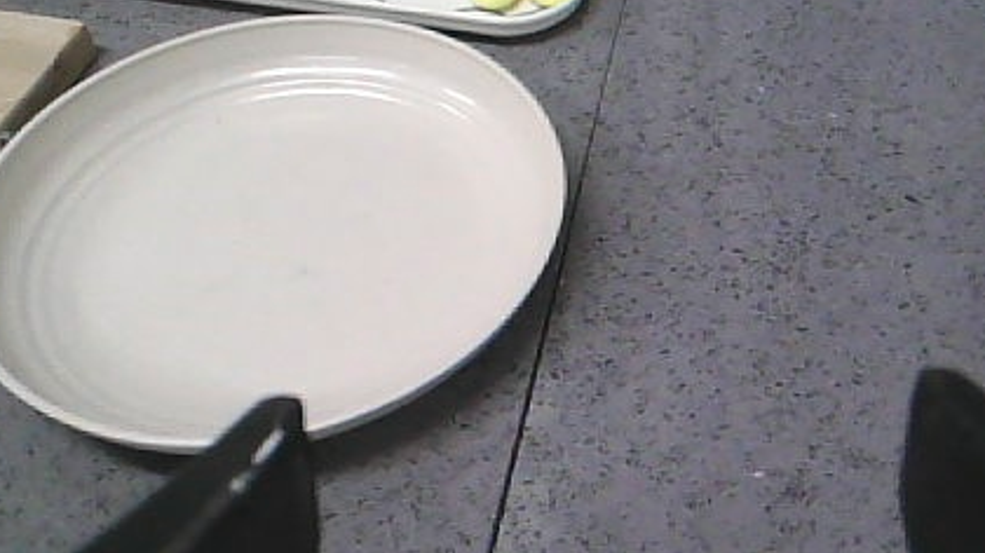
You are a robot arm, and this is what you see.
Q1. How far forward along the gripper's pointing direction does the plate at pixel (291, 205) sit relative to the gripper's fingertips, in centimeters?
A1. 29.0

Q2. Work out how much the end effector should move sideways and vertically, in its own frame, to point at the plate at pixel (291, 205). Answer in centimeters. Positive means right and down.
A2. -11.7, 9.5

